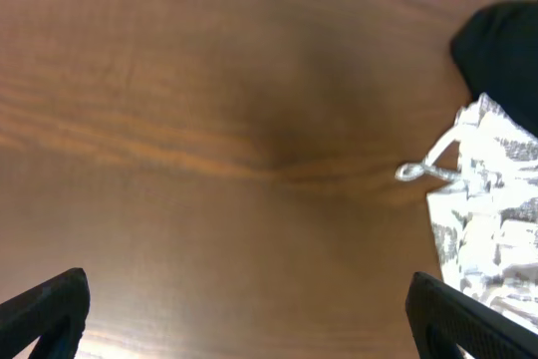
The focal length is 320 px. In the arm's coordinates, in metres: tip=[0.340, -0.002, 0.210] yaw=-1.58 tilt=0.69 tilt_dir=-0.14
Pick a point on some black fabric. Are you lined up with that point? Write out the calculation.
Black fabric: pixel (510, 45)
Where the gripper would land if lowered straight down: (221, 272)
Offset right in the picture ≈ 0.311 m
Offset up in the picture ≈ 0.246 m
Picture right, in the arm's axes = (cos(yaw), sin(yaw)) = (cos(-1.58), sin(-1.58)) = (-0.009, -1.000)
Picture up, in the arm's axes = (-sin(yaw), cos(yaw)) = (1.000, -0.009)
Move = offset right × picture right + offset up × picture up = 0.311 × (-0.009, -1.000) + 0.246 × (1.000, -0.009) = (0.243, -0.313) m
Target = tip + move = (0.340, -0.002) + (0.243, -0.313) = (0.583, -0.315) m
Distance to move = √(0.243² + (-0.313)²) = 0.396 m
Lined up (within 0.02 m)? 0.396 ≥ 0.02, so no
